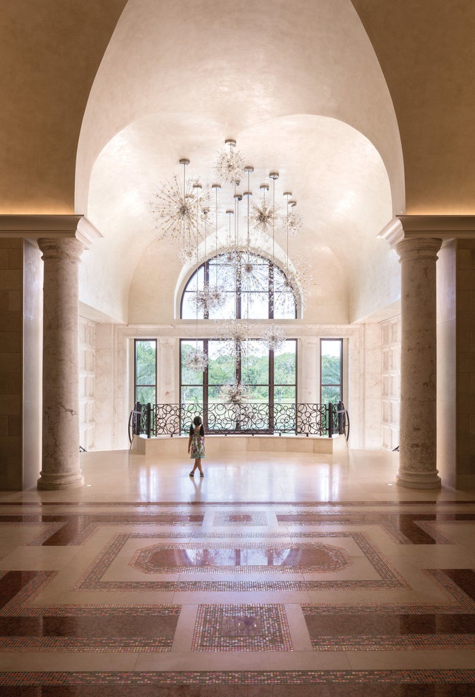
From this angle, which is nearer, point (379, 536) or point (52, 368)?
point (379, 536)

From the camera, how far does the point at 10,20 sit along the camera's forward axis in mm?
6551

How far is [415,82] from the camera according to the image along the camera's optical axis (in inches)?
282

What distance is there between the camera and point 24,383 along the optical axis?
7.68 metres

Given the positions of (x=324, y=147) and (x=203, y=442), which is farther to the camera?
(x=324, y=147)

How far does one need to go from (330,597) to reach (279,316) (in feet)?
41.9

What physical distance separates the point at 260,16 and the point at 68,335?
16.9 ft

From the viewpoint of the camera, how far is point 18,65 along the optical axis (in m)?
6.96

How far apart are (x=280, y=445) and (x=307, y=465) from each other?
1.94 m

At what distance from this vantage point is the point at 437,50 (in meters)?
6.88

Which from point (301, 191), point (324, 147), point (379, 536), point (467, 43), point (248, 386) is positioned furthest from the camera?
point (248, 386)

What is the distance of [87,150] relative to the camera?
779 centimetres

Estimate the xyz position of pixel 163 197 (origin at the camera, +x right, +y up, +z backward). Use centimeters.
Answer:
(-186, 382, -1294)

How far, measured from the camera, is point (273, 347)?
12.8m

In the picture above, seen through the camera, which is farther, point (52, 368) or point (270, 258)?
point (270, 258)

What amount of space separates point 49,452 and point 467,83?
7.93 metres

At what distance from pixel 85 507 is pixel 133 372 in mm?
10051

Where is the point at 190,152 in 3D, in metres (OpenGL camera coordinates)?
(-1.00, 4.14, -10.84)

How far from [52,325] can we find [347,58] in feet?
18.7

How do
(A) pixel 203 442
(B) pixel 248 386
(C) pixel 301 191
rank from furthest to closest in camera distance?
(B) pixel 248 386 > (C) pixel 301 191 > (A) pixel 203 442

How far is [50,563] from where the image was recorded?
14.7ft

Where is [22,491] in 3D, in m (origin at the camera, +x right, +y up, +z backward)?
(-3.13, -2.08, -7.46)

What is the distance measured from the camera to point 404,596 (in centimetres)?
382
